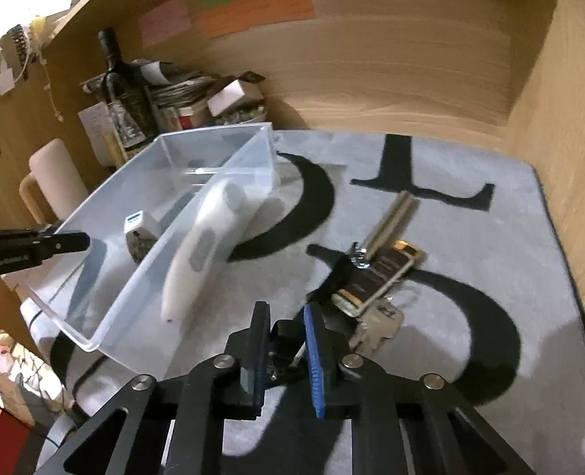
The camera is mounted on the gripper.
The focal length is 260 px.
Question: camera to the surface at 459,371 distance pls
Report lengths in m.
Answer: 0.13

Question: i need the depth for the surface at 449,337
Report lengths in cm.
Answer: 15

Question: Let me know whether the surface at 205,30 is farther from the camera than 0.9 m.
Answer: no

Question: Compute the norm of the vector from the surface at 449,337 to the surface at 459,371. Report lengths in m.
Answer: 0.03

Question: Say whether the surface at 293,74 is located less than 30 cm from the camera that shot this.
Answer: no

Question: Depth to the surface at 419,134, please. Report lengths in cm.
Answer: 39

